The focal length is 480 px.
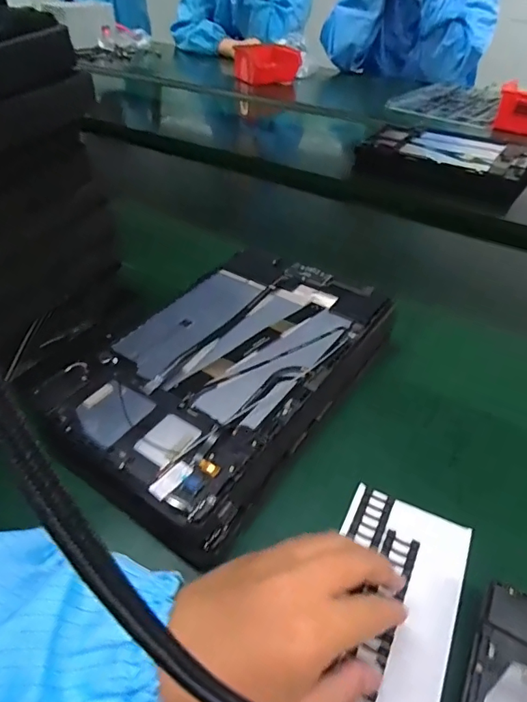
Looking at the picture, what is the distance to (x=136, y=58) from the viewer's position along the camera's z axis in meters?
1.347

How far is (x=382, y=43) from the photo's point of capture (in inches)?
48.73

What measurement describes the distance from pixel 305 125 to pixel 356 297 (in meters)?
1.391

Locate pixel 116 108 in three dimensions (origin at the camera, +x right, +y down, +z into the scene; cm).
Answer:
(-56.3, -92.6, 181.6)

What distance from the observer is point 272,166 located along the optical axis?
1.059m

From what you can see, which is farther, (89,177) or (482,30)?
(482,30)

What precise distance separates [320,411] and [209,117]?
1548 mm

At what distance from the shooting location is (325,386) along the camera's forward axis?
0.323 m

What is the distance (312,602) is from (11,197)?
29.6 centimetres

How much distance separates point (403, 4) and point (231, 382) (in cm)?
127.8

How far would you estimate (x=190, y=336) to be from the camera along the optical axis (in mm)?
358

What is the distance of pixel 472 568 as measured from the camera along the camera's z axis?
268 millimetres

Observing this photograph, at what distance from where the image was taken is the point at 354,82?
4.260 ft

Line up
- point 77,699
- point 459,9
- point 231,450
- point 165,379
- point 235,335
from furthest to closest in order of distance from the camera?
point 459,9 → point 235,335 → point 165,379 → point 231,450 → point 77,699

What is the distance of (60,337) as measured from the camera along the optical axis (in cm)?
37.8

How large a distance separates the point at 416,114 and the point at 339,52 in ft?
1.217

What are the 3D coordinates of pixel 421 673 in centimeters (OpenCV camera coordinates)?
(7.6, 15.6, 23.0)

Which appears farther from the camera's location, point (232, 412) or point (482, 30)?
point (482, 30)

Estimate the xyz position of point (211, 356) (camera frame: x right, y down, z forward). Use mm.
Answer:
(-38, 4, 341)

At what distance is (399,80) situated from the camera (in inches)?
46.47

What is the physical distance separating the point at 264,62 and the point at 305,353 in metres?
1.071

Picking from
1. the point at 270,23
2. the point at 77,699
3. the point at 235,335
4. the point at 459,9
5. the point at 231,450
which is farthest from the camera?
the point at 270,23

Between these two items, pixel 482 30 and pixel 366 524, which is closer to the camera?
pixel 366 524
